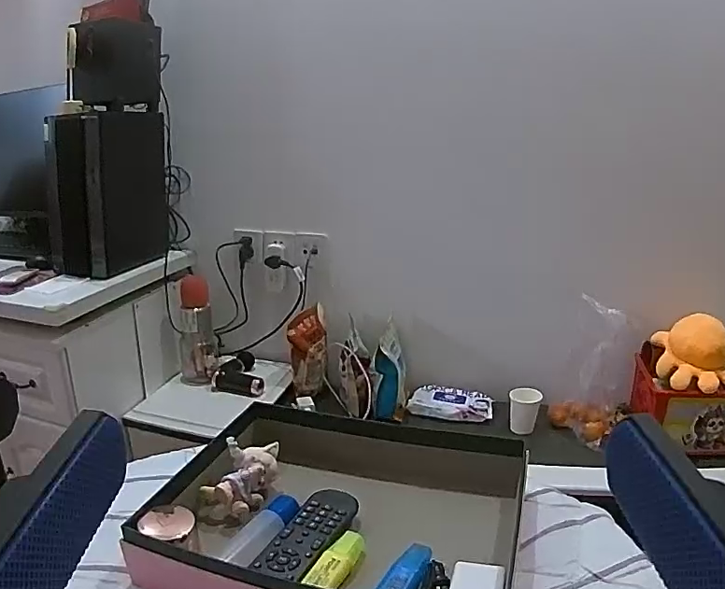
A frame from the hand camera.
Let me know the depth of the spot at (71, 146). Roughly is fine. 110 centimeters
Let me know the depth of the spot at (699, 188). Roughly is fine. 113 centimeters
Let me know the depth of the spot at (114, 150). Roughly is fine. 114 centimeters
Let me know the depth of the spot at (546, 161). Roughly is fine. 120 centimeters
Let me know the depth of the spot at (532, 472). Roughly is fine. 107 centimeters
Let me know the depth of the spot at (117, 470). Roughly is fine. 11 centimeters
